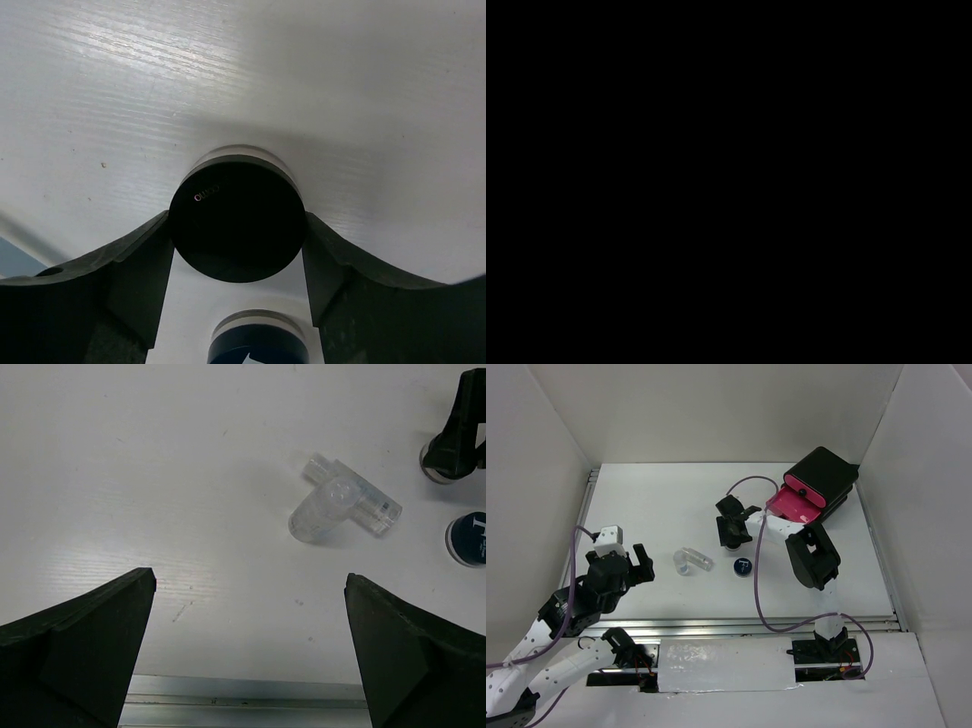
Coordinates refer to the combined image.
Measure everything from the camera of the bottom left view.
camera range to the metal rail near <243, 718>	37.3 centimeters
less depth (the spot at pixel <76, 664> vs the spot at pixel <351, 608>)	the spot at pixel <76, 664>
the spot at pixel <420, 493> range from camera	42.6 centimeters
the spot at pixel <289, 404> depth estimate	42.9 centimeters
estimated depth of the spot at pixel <69, 378>	40.3 centimeters
the spot at pixel <449, 652> depth (from camera)	7.0 centimeters
